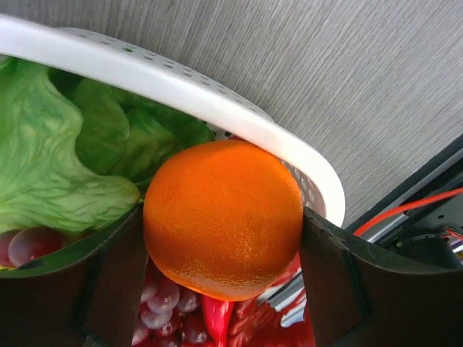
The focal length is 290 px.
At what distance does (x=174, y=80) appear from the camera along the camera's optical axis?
10.4 centimetres

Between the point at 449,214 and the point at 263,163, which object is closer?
the point at 263,163

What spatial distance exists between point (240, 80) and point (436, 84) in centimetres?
14.2

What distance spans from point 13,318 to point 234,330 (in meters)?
0.19

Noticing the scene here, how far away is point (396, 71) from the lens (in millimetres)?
194

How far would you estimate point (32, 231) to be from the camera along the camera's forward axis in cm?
13.4

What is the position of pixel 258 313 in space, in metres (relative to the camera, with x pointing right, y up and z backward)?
(0.020, -0.109, -0.222)

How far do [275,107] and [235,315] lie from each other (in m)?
0.16

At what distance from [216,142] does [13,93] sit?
0.09 meters

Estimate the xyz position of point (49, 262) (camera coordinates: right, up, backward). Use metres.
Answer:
(-0.049, -0.023, -0.075)

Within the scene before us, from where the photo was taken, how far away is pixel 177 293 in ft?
0.58

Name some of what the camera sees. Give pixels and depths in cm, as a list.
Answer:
- white perforated basket (180, 79): 10.5 cm
- green lettuce leaf (58, 145): 11.6 cm
- red pepper (217, 318): 18.6 cm

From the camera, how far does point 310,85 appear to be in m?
0.20

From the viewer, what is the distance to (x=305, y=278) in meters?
0.12

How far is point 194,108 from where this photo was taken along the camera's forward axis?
4.38 inches

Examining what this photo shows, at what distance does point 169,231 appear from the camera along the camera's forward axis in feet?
0.36

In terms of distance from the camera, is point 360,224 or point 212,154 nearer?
point 212,154

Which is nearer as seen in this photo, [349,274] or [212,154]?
[349,274]
